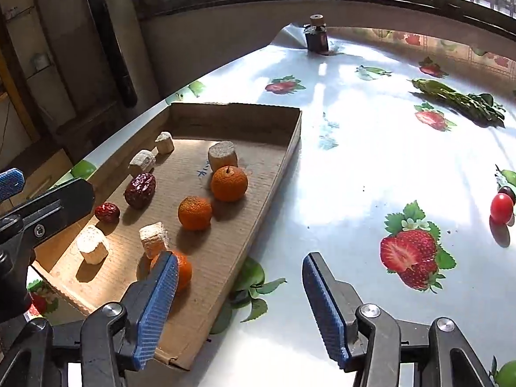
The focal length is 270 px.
The physical width of the date located at [138, 193] comes out to 29 millimetres.
Looking through the camera, the date located at [138, 193] is about 267 millimetres away.
